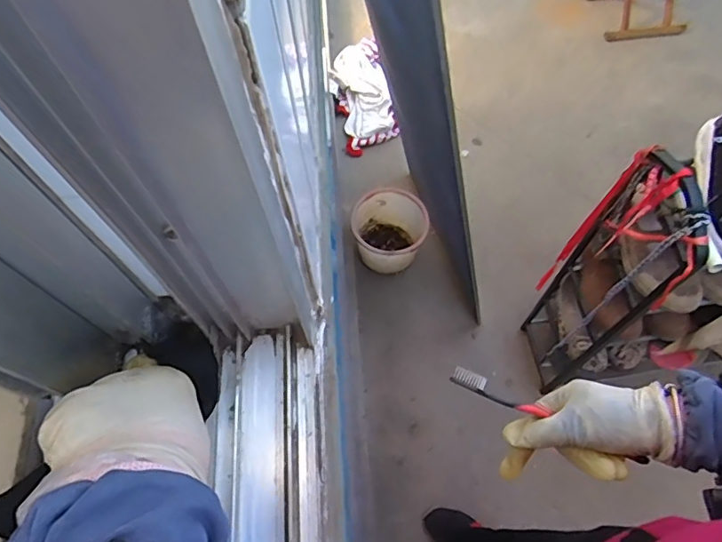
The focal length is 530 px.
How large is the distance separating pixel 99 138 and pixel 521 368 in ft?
4.478

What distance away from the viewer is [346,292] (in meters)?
1.354

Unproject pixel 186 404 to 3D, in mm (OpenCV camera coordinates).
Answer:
(-102, 78, 312)

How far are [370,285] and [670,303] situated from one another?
0.745 meters

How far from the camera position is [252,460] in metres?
0.355

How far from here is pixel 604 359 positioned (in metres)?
1.137

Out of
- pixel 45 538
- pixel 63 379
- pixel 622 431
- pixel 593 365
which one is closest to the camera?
pixel 45 538

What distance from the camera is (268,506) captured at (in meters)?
0.345

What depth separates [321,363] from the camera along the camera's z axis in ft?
1.313

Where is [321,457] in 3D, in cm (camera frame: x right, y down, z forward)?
(-2.8, 13.0, 36.9)

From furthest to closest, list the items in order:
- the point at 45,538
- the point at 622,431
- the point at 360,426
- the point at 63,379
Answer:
1. the point at 360,426
2. the point at 622,431
3. the point at 63,379
4. the point at 45,538

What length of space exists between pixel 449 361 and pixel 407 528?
0.424 metres

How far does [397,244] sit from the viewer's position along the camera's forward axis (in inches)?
59.56

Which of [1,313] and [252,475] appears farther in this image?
[252,475]

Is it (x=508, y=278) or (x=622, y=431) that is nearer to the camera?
(x=622, y=431)

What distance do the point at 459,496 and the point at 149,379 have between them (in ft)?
3.726

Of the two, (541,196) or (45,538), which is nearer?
(45,538)

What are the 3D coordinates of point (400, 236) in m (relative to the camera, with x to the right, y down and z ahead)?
(0.114, -0.099, 1.520)

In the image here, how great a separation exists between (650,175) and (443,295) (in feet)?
2.534

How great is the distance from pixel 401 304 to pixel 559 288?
1.386 ft

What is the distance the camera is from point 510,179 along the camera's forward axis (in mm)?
1786

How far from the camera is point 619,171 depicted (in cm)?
149.8

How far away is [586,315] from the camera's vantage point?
1.005 meters
